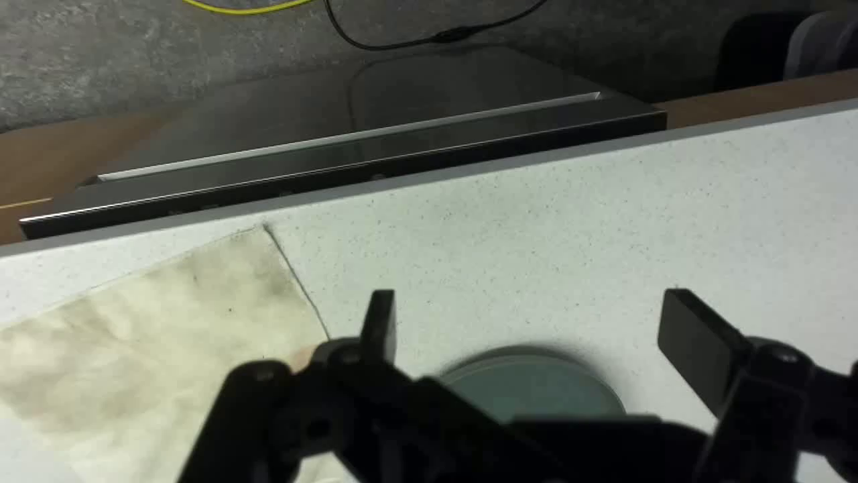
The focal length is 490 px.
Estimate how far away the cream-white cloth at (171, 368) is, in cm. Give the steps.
Physical size ≈ 28.8 cm
Opposite edges: (33, 429), (312, 307)
Size in the image = √((312 - 33)² + (429 - 307)²) = 305 px
Depth = focal length × physical size / size in the image = 490 × 28.8 / 305 = 46.3 cm
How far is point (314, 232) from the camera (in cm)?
40.2
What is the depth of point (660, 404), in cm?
53.9
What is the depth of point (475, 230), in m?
0.417
